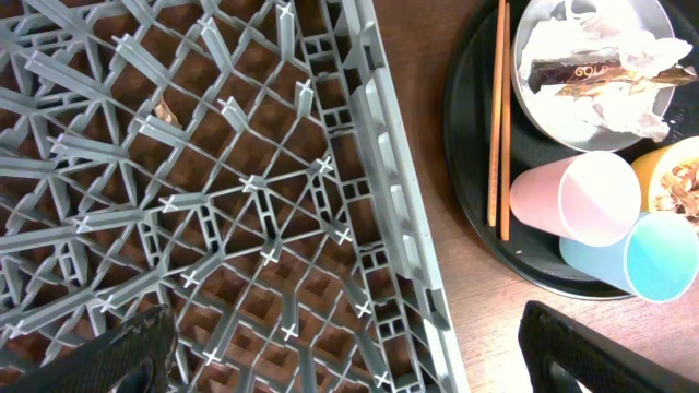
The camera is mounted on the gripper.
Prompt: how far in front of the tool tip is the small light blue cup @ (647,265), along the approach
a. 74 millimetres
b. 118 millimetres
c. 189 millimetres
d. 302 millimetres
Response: c

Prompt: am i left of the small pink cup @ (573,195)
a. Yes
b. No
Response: a

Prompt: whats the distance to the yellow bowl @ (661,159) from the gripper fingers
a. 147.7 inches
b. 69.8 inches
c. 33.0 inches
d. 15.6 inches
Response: d

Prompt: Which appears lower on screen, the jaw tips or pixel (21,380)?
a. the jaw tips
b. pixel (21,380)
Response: b

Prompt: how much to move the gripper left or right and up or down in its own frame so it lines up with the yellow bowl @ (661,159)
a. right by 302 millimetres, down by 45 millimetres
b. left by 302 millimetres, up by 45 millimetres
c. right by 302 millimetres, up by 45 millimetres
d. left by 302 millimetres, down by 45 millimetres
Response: a

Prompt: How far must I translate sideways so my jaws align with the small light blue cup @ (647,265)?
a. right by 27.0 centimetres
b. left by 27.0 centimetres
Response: a

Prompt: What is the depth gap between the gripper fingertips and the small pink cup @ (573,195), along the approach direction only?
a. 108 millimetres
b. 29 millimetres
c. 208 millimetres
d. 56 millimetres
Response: c

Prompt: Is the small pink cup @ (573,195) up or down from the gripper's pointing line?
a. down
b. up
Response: a

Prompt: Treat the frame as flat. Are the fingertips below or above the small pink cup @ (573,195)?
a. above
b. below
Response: b

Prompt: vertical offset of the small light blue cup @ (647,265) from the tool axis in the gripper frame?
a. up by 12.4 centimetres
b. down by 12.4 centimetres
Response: b

